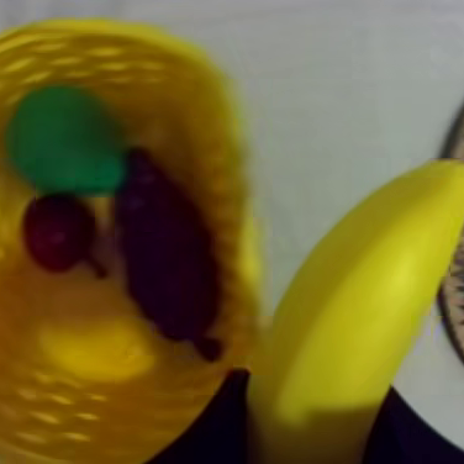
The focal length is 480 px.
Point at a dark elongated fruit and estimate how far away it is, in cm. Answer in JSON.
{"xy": [164, 252], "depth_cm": 25.6}
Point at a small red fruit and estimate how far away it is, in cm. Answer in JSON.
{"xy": [56, 230], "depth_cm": 26.5}
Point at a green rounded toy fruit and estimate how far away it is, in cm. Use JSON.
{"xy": [64, 137], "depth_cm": 24.1}
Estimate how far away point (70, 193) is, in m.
0.263
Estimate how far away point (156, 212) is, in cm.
25.4
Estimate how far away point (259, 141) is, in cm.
31.6
